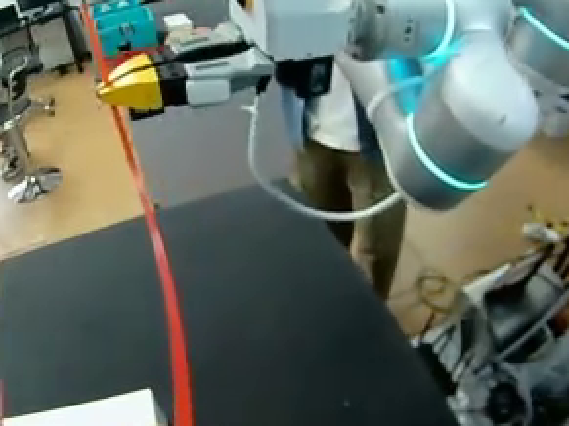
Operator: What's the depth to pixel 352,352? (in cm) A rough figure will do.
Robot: 61 centimetres from the camera.
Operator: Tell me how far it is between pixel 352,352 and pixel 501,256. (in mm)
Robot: approx 1583 millimetres
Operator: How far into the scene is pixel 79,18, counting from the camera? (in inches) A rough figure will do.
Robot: 154 inches from the camera.
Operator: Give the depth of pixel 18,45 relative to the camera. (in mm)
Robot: That's 3600 millimetres.
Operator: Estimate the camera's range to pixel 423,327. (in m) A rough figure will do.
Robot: Roughly 1.56 metres from the viewpoint.
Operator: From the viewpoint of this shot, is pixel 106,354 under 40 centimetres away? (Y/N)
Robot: N.
